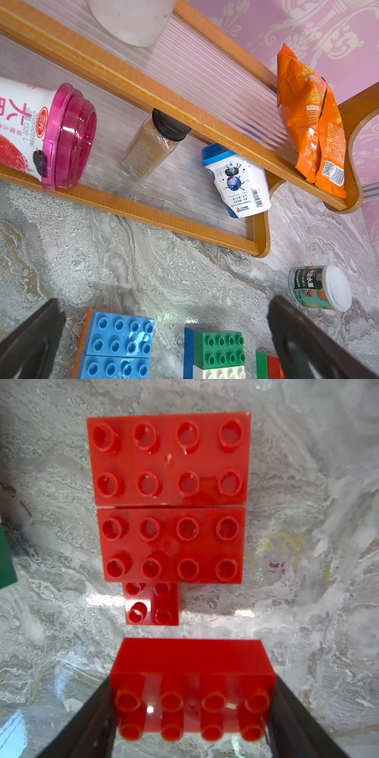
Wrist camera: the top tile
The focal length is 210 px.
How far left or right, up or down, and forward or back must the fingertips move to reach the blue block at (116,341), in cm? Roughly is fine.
5 cm left; 12 cm down; 5 cm forward
